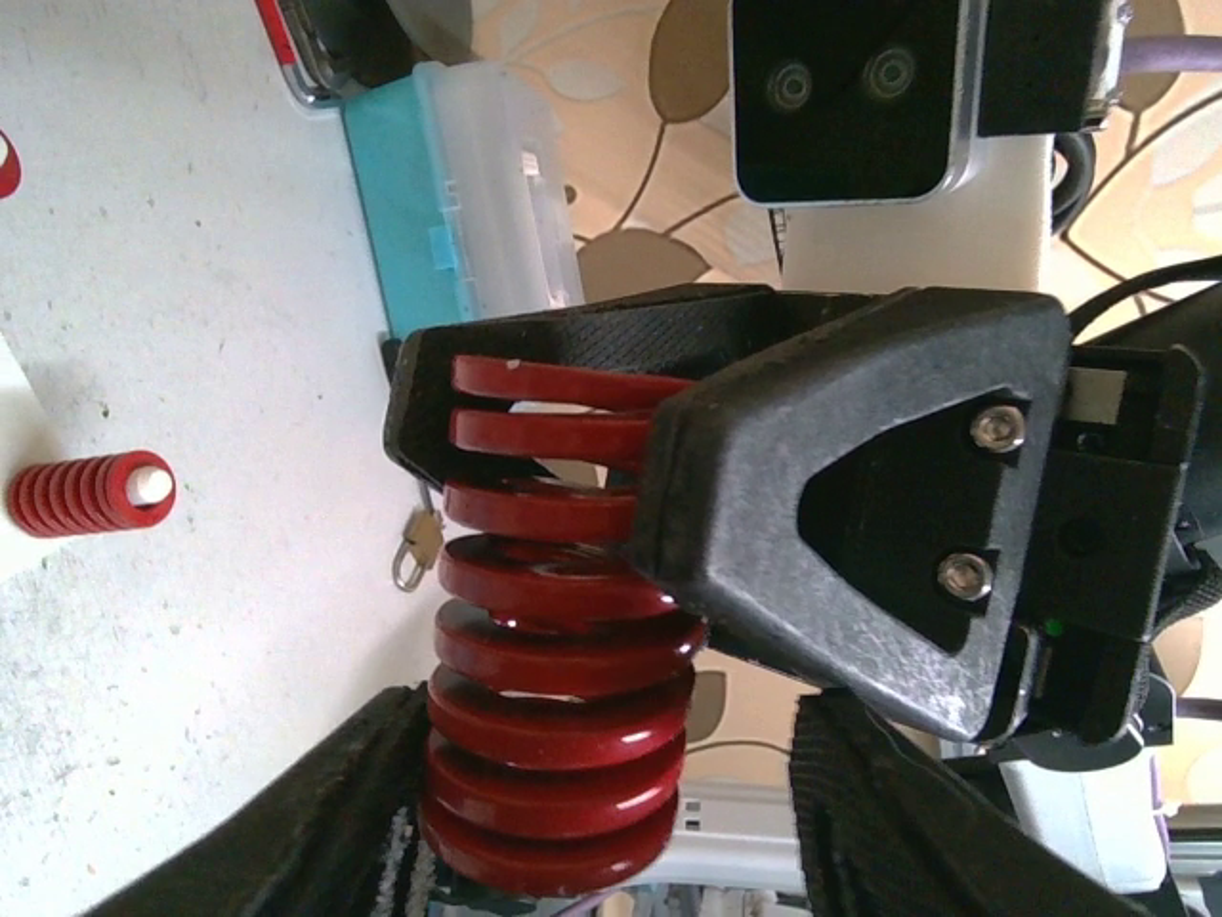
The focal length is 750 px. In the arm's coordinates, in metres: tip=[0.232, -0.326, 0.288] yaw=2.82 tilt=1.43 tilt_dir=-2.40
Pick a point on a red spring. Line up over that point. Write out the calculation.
Red spring: at (107, 491)
Where the gripper would land: (628, 729)
Error right in the image: about 0.069 m, ignoring height (the point only appears left of the landing spot because of the viewpoint)
Error up in the image: about 0.120 m
Image right, in the arm's axes = (cos(yaw), sin(yaw)) = (cos(2.82), sin(2.82)) = (-0.949, 0.316)
Image up, in the arm's axes = (-sin(yaw), cos(yaw)) = (-0.316, -0.949)
Move = error right * image right + error up * image up = 0.069 * (-0.949, 0.316) + 0.120 * (-0.316, -0.949) = (-0.103, -0.092) m
New position = tip + move = (0.232, -0.326) + (-0.103, -0.092) = (0.129, -0.418) m
Distance to move = sqrt((-0.103)^2 + (-0.092)^2) = 0.138 m
Already lined up (within 0.02 m)? 0.138 >= 0.02, so no
